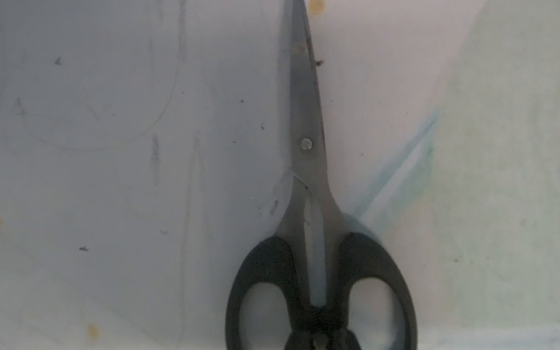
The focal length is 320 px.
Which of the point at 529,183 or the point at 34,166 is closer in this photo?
the point at 529,183

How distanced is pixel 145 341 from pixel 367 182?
0.088 m

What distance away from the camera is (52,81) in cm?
11.3

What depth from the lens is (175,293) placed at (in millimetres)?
113

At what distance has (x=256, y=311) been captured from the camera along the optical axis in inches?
4.27

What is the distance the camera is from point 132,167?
11.1 centimetres

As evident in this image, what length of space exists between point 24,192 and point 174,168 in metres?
0.053

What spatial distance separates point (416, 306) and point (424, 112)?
0.183 ft

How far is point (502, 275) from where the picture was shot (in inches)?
3.60

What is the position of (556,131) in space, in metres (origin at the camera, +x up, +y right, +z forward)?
(0.012, 0.080, 0.083)

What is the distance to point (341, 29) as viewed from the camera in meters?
0.092

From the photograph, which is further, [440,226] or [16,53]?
[16,53]

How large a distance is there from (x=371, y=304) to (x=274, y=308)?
0.102 feet

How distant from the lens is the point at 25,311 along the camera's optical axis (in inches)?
4.94

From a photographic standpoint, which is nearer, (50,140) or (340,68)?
(340,68)

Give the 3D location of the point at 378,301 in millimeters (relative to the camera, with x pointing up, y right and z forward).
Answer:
(-37, 31, 100)

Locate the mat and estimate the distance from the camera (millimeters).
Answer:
[70, 94], 113 millimeters

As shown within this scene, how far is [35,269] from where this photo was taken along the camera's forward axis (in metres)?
0.123
